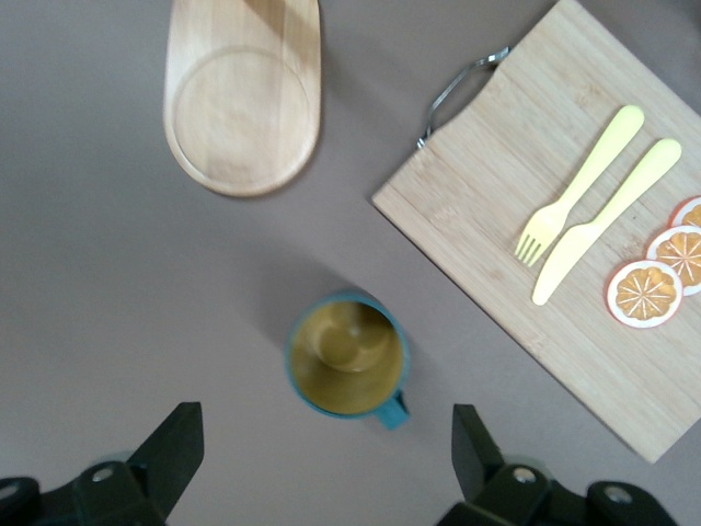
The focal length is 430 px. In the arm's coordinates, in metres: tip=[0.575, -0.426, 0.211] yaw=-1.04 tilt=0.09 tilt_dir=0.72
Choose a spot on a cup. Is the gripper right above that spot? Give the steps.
Cup: pixel (346, 350)
Where the gripper would land: (347, 338)
Error right in the image ≈ 0.000 m
Error up in the image ≈ -0.010 m
Image right, in the arm's axes = (cos(yaw), sin(yaw)) = (cos(-1.04), sin(-1.04)) = (0.506, -0.862)
Image up, in the arm's axes = (-sin(yaw), cos(yaw)) = (0.862, 0.506)
Move = error right × image right + error up × image up = 0.000 × (0.506, -0.862) + (-0.010) × (0.862, 0.506) = (-0.009, -0.005) m
New position = tip + move = (0.575, -0.426) + (-0.009, -0.005) = (0.566, -0.431) m
Distance to move = √((-0.009)² + (-0.005)²) = 0.010 m
Lined up (within 0.02 m)? 0.010 < 0.02, so yes
